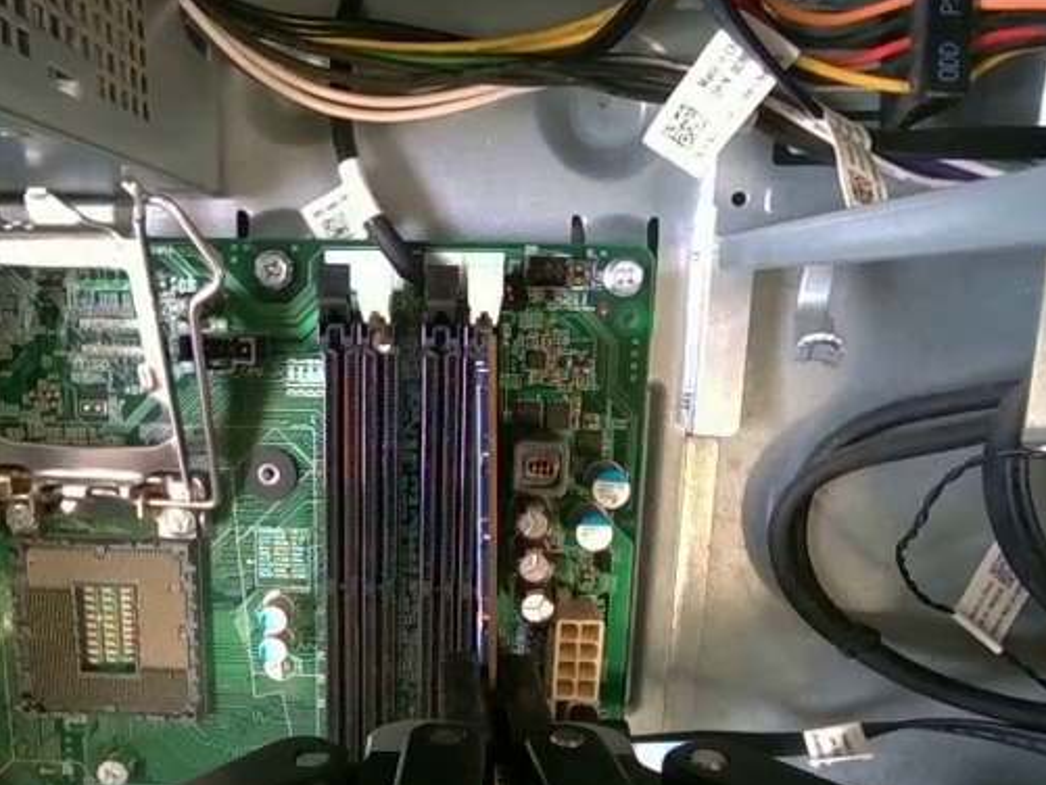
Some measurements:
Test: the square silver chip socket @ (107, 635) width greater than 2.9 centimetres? yes
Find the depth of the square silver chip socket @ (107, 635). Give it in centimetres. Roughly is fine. about 19 centimetres
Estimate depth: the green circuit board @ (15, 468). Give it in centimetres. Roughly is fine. about 18 centimetres
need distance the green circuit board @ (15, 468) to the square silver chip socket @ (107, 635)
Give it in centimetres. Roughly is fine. about 4 centimetres
